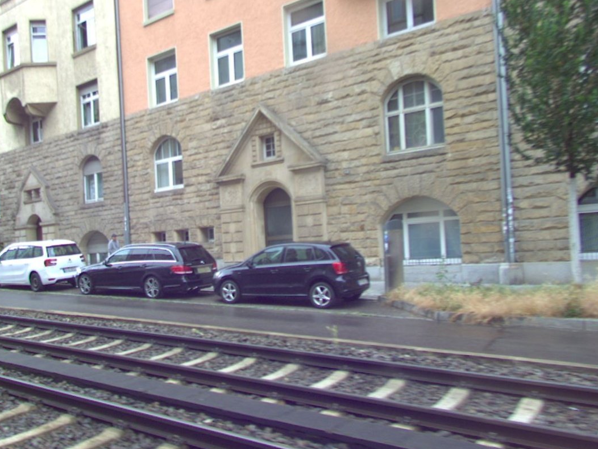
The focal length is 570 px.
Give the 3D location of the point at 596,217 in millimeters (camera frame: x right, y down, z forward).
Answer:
(6806, -147, 14728)

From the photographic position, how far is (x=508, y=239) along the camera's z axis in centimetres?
1500

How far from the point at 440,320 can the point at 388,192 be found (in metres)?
6.23

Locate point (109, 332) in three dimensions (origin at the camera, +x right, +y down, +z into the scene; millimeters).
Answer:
(-3149, 1759, 9069)

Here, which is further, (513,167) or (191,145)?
(191,145)

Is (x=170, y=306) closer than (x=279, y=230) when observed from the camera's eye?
Yes

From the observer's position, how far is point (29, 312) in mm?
11406

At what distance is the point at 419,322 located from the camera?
36.1ft

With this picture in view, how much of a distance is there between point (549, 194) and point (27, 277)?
50.8 feet

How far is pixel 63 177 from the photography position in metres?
24.3

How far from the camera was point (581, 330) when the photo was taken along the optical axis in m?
9.92

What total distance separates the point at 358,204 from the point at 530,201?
4327 mm

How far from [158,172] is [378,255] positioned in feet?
31.8

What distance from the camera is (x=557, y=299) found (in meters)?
10.4

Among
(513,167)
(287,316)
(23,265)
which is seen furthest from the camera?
(23,265)

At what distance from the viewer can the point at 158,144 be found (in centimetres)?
2158

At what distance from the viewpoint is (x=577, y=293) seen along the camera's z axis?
10230mm

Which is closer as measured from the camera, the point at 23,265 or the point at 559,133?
the point at 559,133

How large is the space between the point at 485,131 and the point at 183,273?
27.4 ft

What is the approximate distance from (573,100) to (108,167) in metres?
17.3

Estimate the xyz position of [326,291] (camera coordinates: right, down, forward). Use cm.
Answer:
(56, 141, 1259)

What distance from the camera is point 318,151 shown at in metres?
17.7

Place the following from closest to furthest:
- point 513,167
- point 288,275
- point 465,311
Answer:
point 465,311 < point 288,275 < point 513,167
